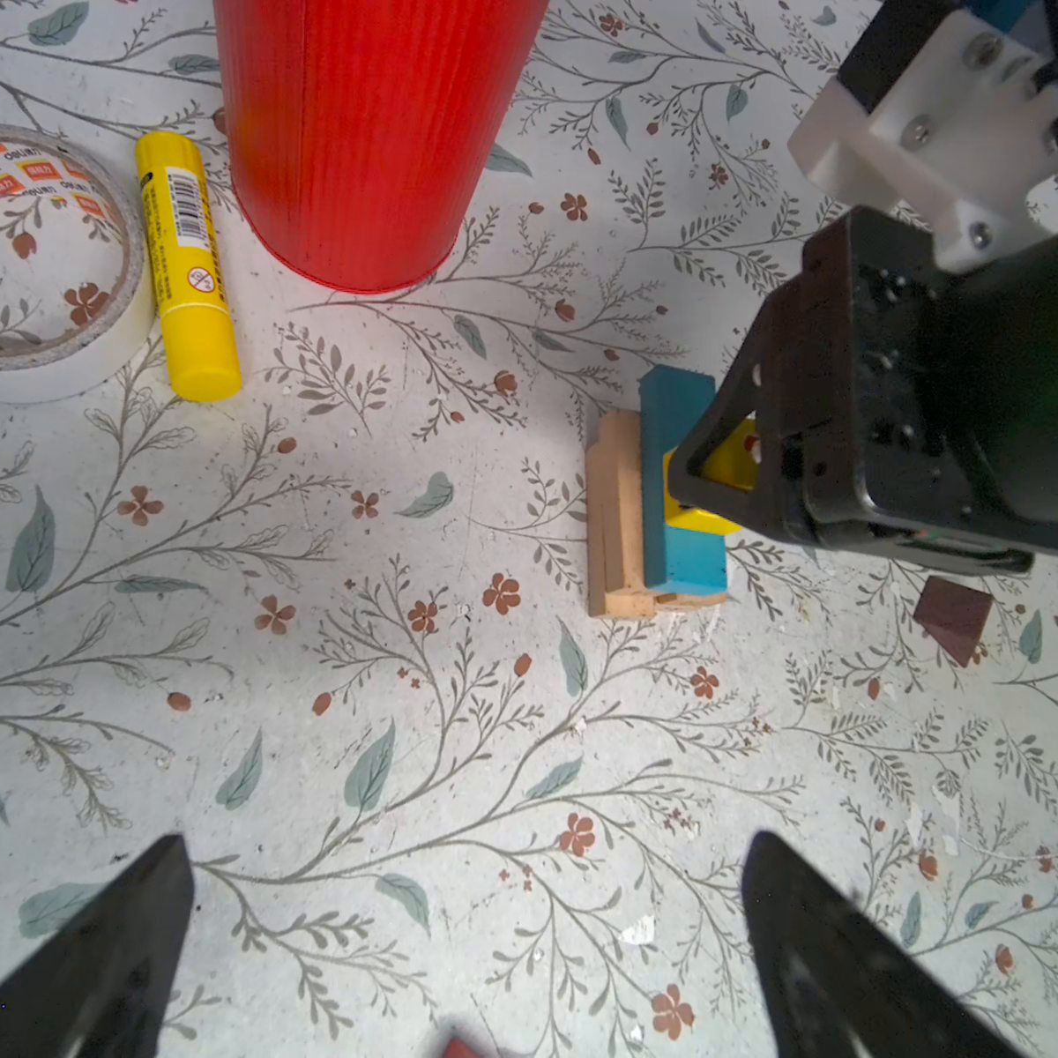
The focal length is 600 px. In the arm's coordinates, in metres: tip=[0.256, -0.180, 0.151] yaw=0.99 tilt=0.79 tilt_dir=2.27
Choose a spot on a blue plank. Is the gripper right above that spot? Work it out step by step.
Blue plank: pixel (680, 553)
Going straight down, the gripper lands at: (353, 784)
Error right in the picture: about 0.118 m
Error up in the picture: about 0.080 m
Picture right, in the arm's axes = (cos(yaw), sin(yaw)) = (cos(0.99), sin(0.99)) = (0.549, 0.836)
Picture up, in the arm's axes = (-sin(yaw), cos(yaw)) = (-0.836, 0.549)
Move = error right * picture right + error up * picture up = 0.118 * (0.549, 0.836) + 0.080 * (-0.836, 0.549) = (-0.002, 0.143) m
Target = tip + move = (0.256, -0.180) + (-0.002, 0.143) = (0.254, -0.037) m
Length of the move = sqrt((-0.002)^2 + 0.143^2) = 0.143 m
Lined up (within 0.02 m)? 0.143 >= 0.02, so no
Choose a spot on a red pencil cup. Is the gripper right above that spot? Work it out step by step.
Red pencil cup: pixel (368, 90)
Going straight down, the gripper lands at: (353, 784)
Error right in the picture: about -0.017 m (measured parallel to the ground, though from here the point appears right of the landing spot)
Error up in the picture: about 0.193 m
Picture right, in the arm's axes = (cos(yaw), sin(yaw)) = (cos(0.99), sin(0.99)) = (0.549, 0.836)
Picture up, in the arm's axes = (-sin(yaw), cos(yaw)) = (-0.836, 0.549)
Move = error right * picture right + error up * picture up = -0.017 * (0.549, 0.836) + 0.193 * (-0.836, 0.549) = (-0.171, 0.092) m
Target = tip + move = (0.256, -0.180) + (-0.171, 0.092) = (0.085, -0.088) m
Length of the move = sqrt((-0.171)^2 + 0.092^2) = 0.194 m
Lined up (within 0.02 m)? 0.194 >= 0.02, so no
